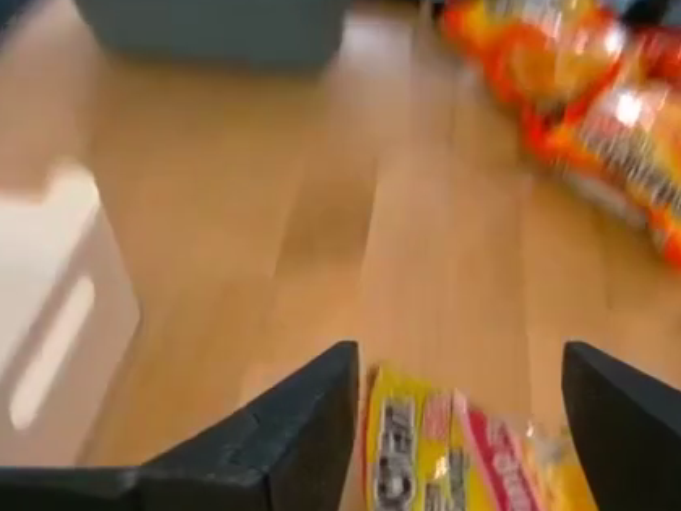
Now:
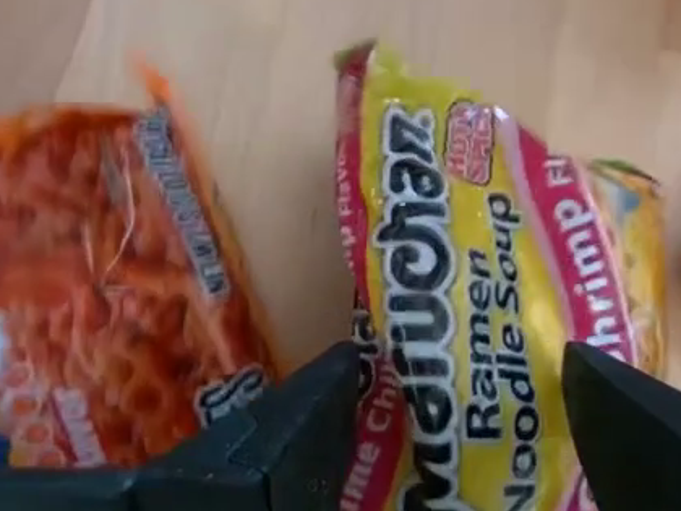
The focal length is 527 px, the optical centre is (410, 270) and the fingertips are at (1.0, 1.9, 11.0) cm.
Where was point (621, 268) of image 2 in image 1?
[544, 499]
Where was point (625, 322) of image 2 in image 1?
out of view
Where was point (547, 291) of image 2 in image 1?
out of view
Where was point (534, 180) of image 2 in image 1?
[479, 440]
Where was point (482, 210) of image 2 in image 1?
[441, 459]
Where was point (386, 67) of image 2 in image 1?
[387, 374]
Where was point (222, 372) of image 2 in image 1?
out of view
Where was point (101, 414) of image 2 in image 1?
out of view
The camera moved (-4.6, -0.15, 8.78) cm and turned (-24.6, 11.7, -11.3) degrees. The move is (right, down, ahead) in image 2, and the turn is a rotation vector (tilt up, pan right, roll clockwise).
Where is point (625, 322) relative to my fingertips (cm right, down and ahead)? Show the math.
In image 1: out of view, so can't triangulate
Depth by eye ≈ 11.5 cm
Right of the camera = (x - centre x) × depth / focal length = (625 - 410) × 11.5 / 527 = 4.7 cm
Down from the camera = (y - centre y) × depth / focal length = (322 - 270) × 11.5 / 527 = 1.1 cm
From the fingertips = (right, down, depth) - fingertips = (4.7, 1.1, 11.5) - (1.0, 1.9, 11.0) = (3.7, -0.8, 0.5) cm
Between the fingers? maybe
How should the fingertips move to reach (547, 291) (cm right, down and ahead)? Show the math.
In image 1: out of view, so can't triangulate
Depth by eye ≈ 10.9 cm
Right of the camera = (x - centre x) × depth / focal length = (547 - 410) × 10.9 / 527 = 2.8 cm
Down from the camera = (y - centre y) × depth / focal length = (291 - 270) × 10.9 / 527 = 0.4 cm
From the fingertips = (right, down, depth) - fingertips = (2.8, 0.4, 10.9) - (1.0, 1.9, 11.0) = (1.8, -1.5, -0.1) cm
Between the fingers? maybe
